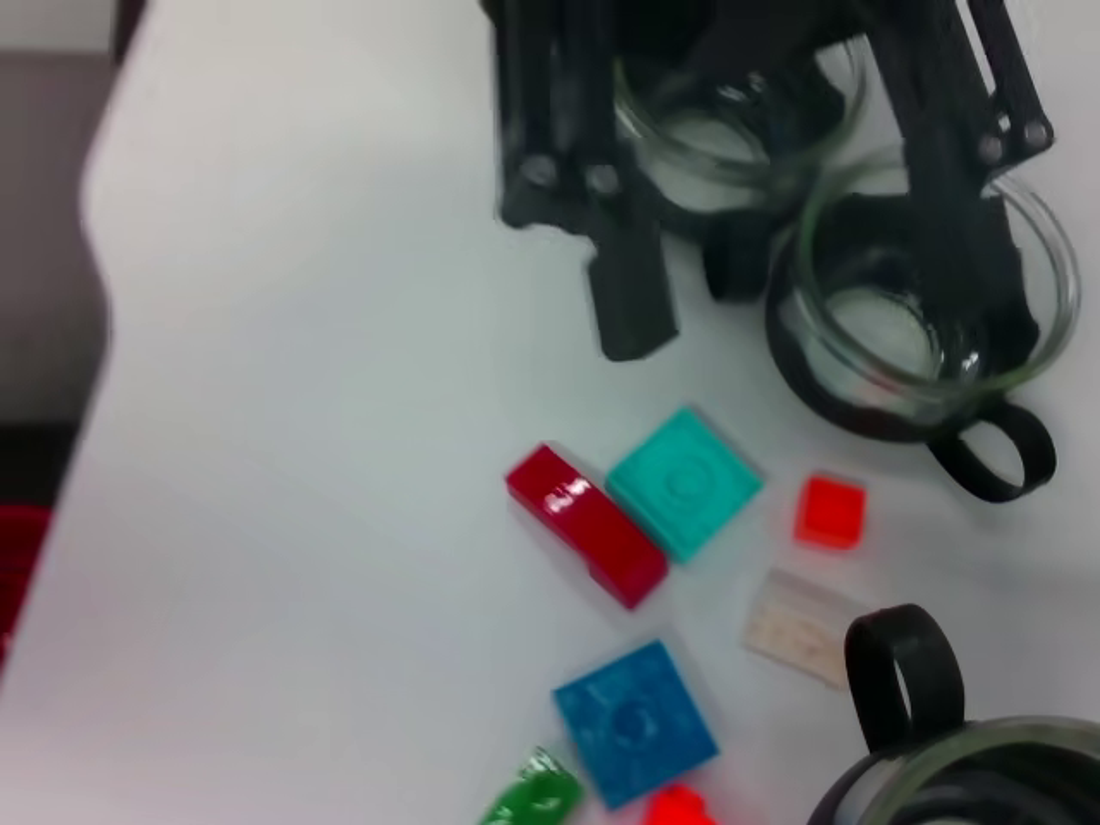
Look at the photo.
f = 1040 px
Prompt: Judging by the image, how wide do you think the blue block at (636, 726) is?
[A] 31 millimetres
[B] 50 millimetres
Response: [A] 31 millimetres

